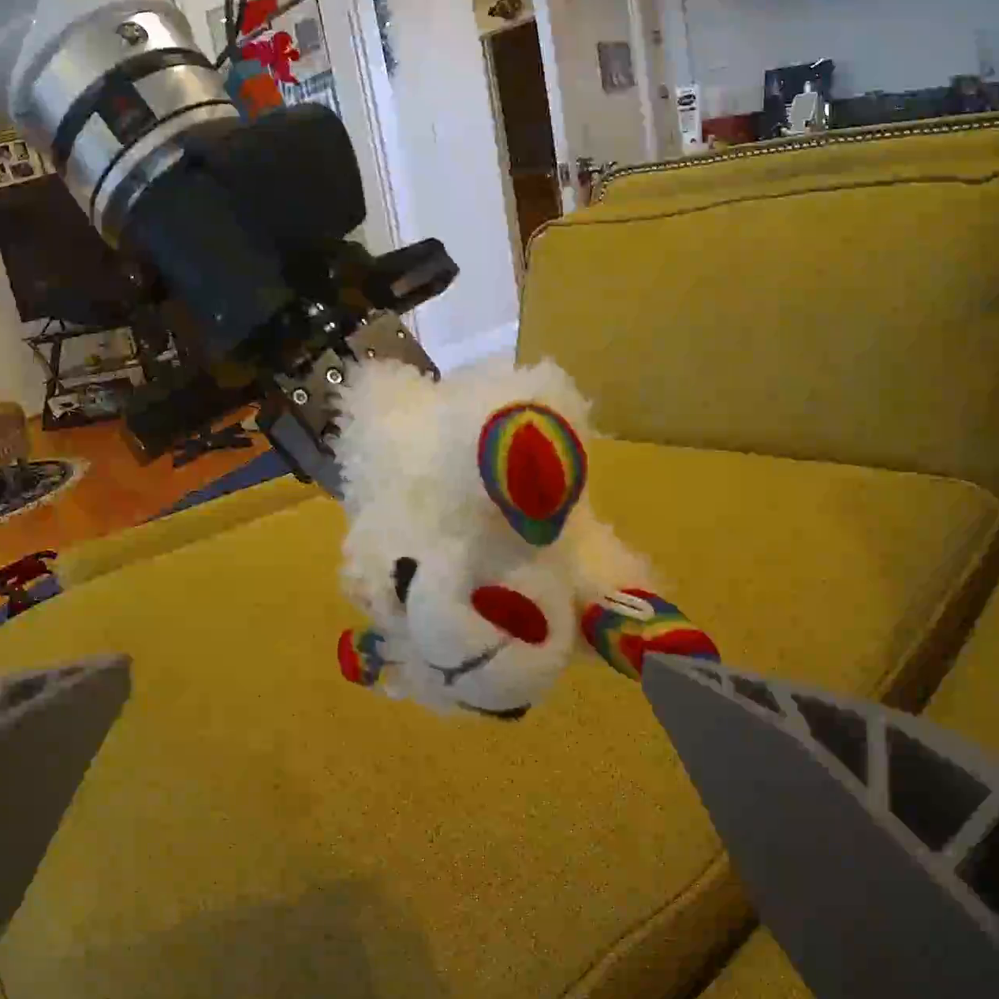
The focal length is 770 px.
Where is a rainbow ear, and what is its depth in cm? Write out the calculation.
Pixel: (529, 450)
Edges: (493, 501), (577, 434)
Size in pixels = √((577 - 493)² + (501 - 434)²) = 107 px
Physical size ≈ 2.2 cm
Depth = focal length · physical size / size in pixels = 770 · 2.2 / 107 = 15.8 cm
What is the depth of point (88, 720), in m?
0.097
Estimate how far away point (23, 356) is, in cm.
489.5
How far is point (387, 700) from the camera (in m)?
0.415
